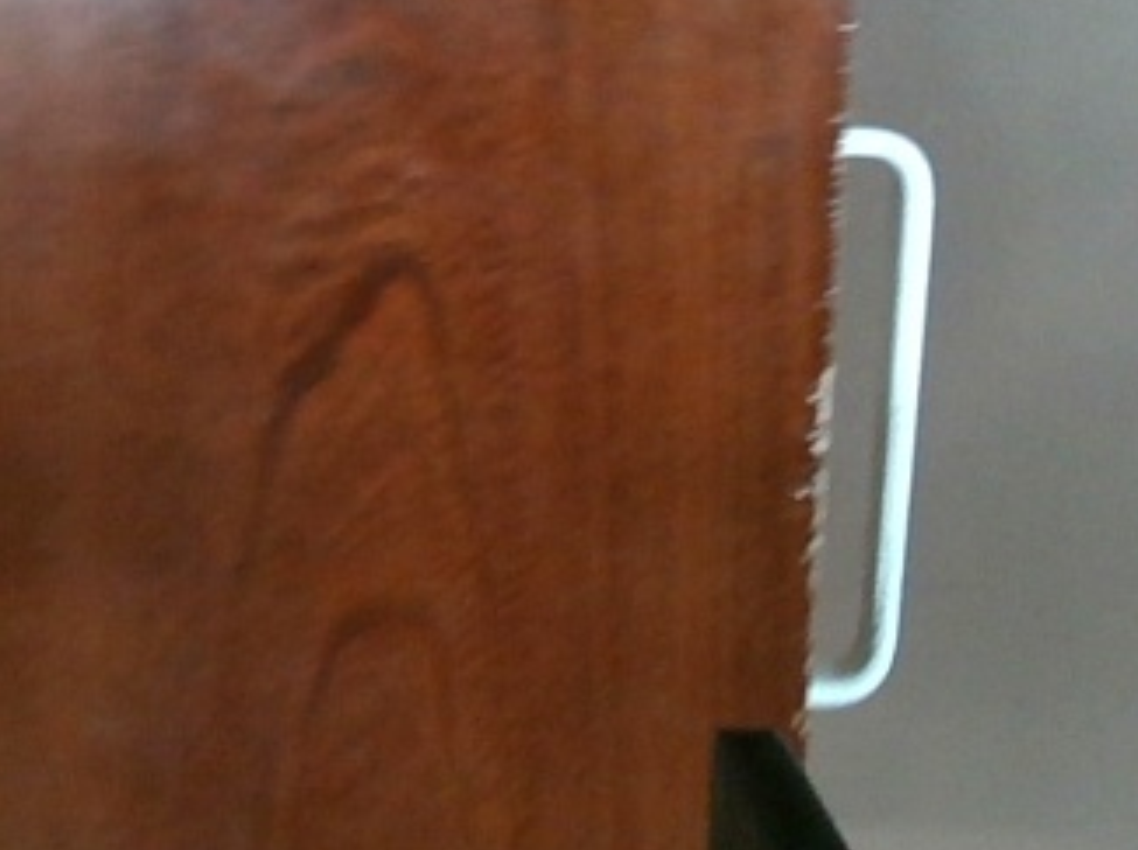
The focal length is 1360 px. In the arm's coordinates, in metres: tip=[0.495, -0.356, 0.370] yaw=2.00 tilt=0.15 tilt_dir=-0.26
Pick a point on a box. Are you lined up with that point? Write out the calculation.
Box: at (316, 376)
Going straight down, the gripper lands at: (417, 408)
Offset right in the picture ≈ -0.024 m
Offset up in the picture ≈ 0.008 m
Picture right, in the arm's axes = (cos(yaw), sin(yaw)) = (cos(2.00), sin(2.00)) = (-0.416, 0.909)
Picture up, in the arm's axes = (-sin(yaw), cos(yaw)) = (-0.909, -0.416)
Move = offset right × picture right + offset up × picture up = -0.024 × (-0.416, 0.909) + 0.008 × (-0.909, -0.416) = (0.003, -0.025) m
Goal = tip + move = (0.495, -0.356) + (0.003, -0.025) = (0.498, -0.381) m
Length of the move = √(0.003² + (-0.025)²) = 0.025 m
Lined up (within 0.02 m)? 0.025 ≥ 0.02, so no
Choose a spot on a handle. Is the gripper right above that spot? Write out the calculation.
Handle: at (905, 414)
Going straight down, the gripper lands at: (417, 408)
Offset right in the picture ≈ 0.174 m
Offset up in the picture ≈ -0.064 m
Picture right, in the arm's axes = (cos(yaw), sin(yaw)) = (cos(2.00), sin(2.00)) = (-0.416, 0.909)
Picture up, in the arm's axes = (-sin(yaw), cos(yaw)) = (-0.909, -0.416)
Move = offset right × picture right + offset up × picture up = 0.174 × (-0.416, 0.909) + (-0.064) × (-0.909, -0.416) = (-0.014, 0.185) m
Goal = tip + move = (0.495, -0.356) + (-0.014, 0.185) = (0.481, -0.171) m
Length of the move = √((-0.014)² + 0.185²) = 0.186 m
Lined up (within 0.02 m)? 0.186 ≥ 0.02, so no
